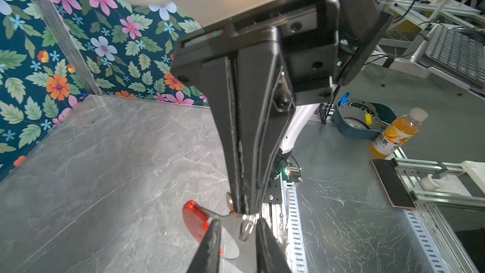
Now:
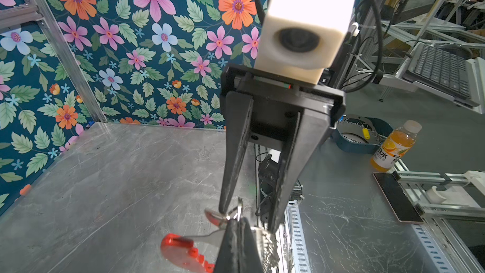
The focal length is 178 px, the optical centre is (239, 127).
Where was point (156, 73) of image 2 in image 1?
[152, 44]
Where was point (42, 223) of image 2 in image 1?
[39, 195]
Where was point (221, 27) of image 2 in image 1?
out of view
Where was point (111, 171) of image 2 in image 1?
[108, 145]
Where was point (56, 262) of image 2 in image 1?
[55, 232]
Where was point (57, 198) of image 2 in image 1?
[52, 171]
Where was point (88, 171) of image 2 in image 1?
[83, 144]
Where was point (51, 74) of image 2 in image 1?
[38, 39]
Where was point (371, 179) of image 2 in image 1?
[369, 165]
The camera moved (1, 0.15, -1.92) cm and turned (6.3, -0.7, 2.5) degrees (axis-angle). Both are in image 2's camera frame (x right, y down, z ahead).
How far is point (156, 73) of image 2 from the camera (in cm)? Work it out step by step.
Same point in image 1: (152, 44)
Lens distortion: small, but non-square pixels can throw off triangulation
Depth ≈ 70.0 cm
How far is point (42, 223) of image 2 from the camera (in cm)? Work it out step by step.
Same point in image 1: (39, 195)
Lens distortion: small
With the camera's turn undone = (39, 195) rotated by (-6.3, 0.7, -2.5) degrees = (37, 227)
Parallax in x = 37 - 42 = -5 px, too small to triangulate
Depth ≈ 48.5 cm
